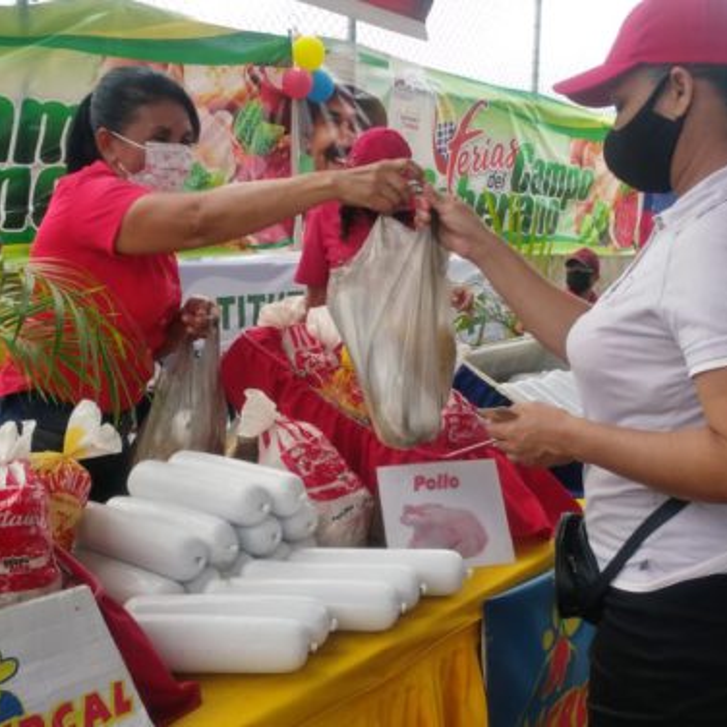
longest side of the black shoulder bag near (584, 561) = 0.2 meters
width across the white plastic bag near (399, 329) = 0.2 meters
